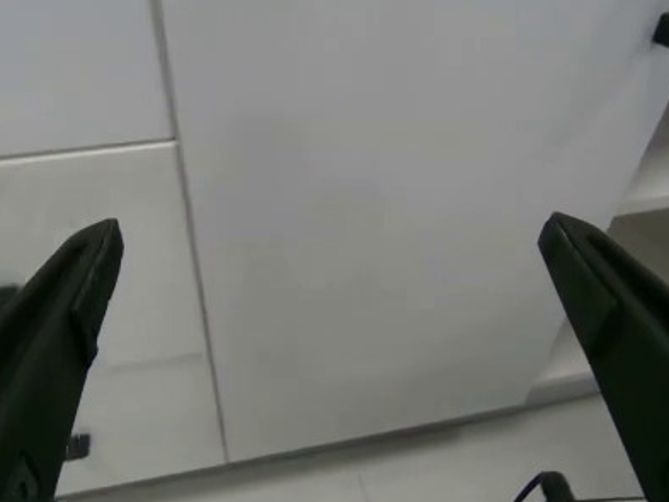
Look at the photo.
what is the distance from camera to the point at (x=392, y=290) minus the distance to the point at (x=2, y=108)

19.9 centimetres

what is the distance from camera to the point at (x=155, y=439) minus the distance to the point at (x=666, y=75)

10.5 centimetres

what is the distance from camera to the closed white cabinet door at pixel (x=400, y=177) minus the distance to the point at (x=375, y=41)

7.4 centimetres

what is the distance from camera to the point at (x=360, y=191) minus the distance to the point at (x=256, y=114)

6.6 centimetres

need distance the point at (x=360, y=191) to the point at (x=392, y=290)

12.1 centimetres

I need the actual distance from the point at (x=666, y=75) to the closed white cabinet door at pixel (x=400, y=177), not the on-screen one.

22.4 centimetres

